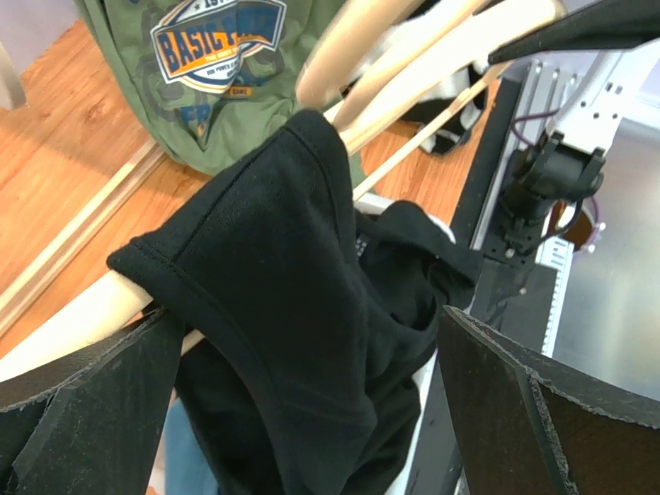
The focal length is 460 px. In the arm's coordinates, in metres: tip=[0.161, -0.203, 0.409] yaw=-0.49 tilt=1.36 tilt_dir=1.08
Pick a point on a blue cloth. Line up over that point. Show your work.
Blue cloth: at (190, 482)
Where the gripper would land: (301, 446)
Offset right in the picture ~ -0.089 m
Offset up in the picture ~ -0.041 m
Picture right, in the arm's axes = (cos(yaw), sin(yaw)) = (cos(-0.49), sin(-0.49)) = (0.882, -0.471)
Picture up, in the arm's axes = (-sin(yaw), cos(yaw)) = (0.471, 0.882)
Move = offset right * picture right + offset up * picture up = -0.089 * (0.882, -0.471) + (-0.041) * (0.471, 0.882) = (-0.098, 0.006) m
New position = tip + move = (0.161, -0.203) + (-0.098, 0.006) = (0.063, -0.197) m
Length of the move = sqrt((-0.098)**2 + 0.006**2) = 0.098 m
Lined up already (within 0.02 m)? 0.098 >= 0.02, so no
